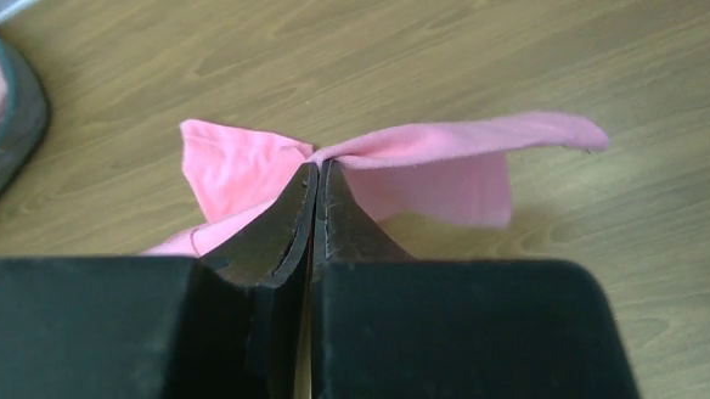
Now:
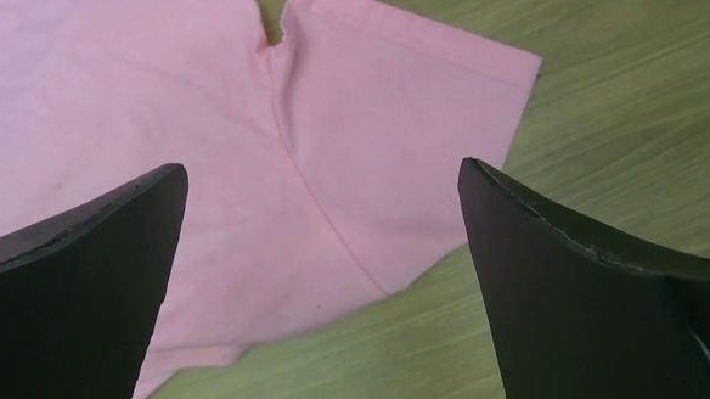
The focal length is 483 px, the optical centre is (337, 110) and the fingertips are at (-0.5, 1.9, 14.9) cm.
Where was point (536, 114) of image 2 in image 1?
[642, 151]
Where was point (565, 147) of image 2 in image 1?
[672, 179]
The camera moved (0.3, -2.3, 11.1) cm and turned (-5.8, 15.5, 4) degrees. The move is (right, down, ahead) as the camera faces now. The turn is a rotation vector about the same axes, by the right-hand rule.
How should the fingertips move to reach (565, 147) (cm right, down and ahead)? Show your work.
Match in image 1: (672, 179)
Lens distortion: small
With the camera's turn undone = (672, 179) rotated by (5.8, -15.5, -4) degrees = (506, 108)
Parallax in x = 506 - 565 = -59 px
Pixels from centre = 506 - 337 = 169 px
Depth = (focal length * move right - pixels from centre * move ahead) / parallax = (483 * 0.3 - 169 * 11.1) / (-59) = (144.9 - 1875.9) / (-59) = -1731 / (-59) = 29.3 cm
Right of the camera: about 14.0 cm
Down from the camera: about 2.3 cm
Offset = (right, down, depth) - fingertips = (14.0, 2.3, 29.3) - (-0.5, 1.9, 14.9) = (14.5, 0.4, 14.4) cm
Would closing now pinch that exact spot? no
